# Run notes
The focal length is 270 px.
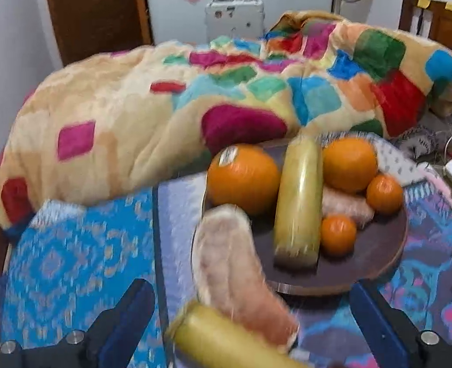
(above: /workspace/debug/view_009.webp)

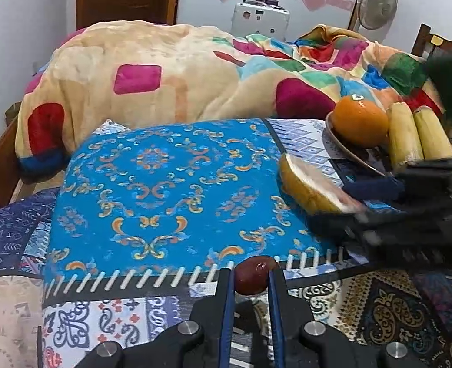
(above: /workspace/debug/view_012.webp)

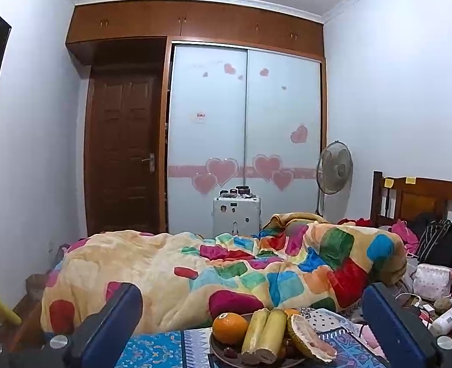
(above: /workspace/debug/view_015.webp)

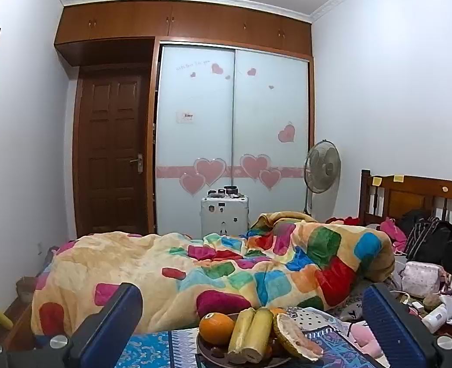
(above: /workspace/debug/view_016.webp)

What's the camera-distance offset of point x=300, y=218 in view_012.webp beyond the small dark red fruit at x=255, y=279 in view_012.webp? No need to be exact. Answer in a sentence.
Along the depth axis, point x=300, y=218 in view_012.webp lies beyond the small dark red fruit at x=255, y=279 in view_012.webp by 3 inches.
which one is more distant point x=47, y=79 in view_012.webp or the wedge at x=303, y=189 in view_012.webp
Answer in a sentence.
Depth comparison of point x=47, y=79 in view_012.webp and the wedge at x=303, y=189 in view_012.webp: the farther is point x=47, y=79 in view_012.webp.
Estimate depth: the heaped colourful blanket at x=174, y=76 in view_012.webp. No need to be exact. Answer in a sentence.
The estimated depth of the heaped colourful blanket at x=174, y=76 in view_012.webp from the camera is 19 inches.
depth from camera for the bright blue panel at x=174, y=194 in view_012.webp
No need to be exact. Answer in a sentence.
The z-distance from the camera to the bright blue panel at x=174, y=194 in view_012.webp is 8 inches.
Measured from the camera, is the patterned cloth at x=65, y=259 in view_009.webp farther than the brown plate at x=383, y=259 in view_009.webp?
Yes.
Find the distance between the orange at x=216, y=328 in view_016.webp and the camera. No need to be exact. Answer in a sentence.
The distance between the lens and the orange at x=216, y=328 in view_016.webp is 17 inches.
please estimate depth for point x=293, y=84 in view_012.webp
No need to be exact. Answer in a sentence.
By my estimate, point x=293, y=84 in view_012.webp is 18 inches from the camera.
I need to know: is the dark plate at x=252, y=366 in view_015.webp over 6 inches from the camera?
Yes.
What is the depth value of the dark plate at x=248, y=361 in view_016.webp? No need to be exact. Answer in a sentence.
The distance from the camera to the dark plate at x=248, y=361 in view_016.webp is 15 inches.
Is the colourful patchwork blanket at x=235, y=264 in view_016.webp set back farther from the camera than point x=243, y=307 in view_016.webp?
Yes.
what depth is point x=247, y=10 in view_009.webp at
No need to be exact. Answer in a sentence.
The distance from the camera to point x=247, y=10 in view_009.webp comes out to 55 inches.
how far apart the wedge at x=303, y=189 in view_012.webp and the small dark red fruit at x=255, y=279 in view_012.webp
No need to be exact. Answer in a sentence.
Between the wedge at x=303, y=189 in view_012.webp and the small dark red fruit at x=255, y=279 in view_012.webp, the distance is 4 inches.
